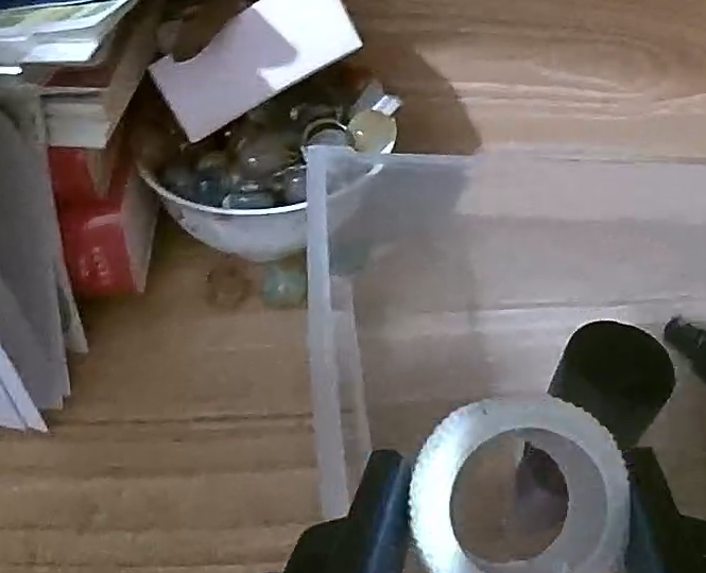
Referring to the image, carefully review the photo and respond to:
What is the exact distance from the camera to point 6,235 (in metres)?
0.183

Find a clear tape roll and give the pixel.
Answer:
(514,521)

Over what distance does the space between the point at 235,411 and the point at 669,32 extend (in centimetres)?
28.3

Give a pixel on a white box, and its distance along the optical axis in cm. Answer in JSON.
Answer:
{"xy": [257, 49], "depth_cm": 22.1}

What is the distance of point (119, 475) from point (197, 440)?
0.032 m

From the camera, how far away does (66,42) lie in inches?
5.97

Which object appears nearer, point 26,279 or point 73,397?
point 26,279

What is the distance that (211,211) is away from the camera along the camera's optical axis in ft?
0.753

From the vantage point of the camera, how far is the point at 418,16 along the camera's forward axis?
291 millimetres

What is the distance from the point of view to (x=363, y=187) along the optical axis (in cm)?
21.8

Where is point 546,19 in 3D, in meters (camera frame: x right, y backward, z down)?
(0.090, -0.295, -0.134)

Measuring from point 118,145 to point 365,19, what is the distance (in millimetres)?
131

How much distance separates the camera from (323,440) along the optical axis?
139mm

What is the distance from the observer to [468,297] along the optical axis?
265 millimetres

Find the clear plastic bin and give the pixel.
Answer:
(331,298)

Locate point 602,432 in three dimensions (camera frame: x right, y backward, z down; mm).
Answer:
(42, -103, 25)

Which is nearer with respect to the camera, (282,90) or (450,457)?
(450,457)

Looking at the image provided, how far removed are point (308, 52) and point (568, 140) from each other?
18.4cm

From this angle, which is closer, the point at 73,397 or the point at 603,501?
the point at 603,501

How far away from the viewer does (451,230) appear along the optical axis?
237 mm
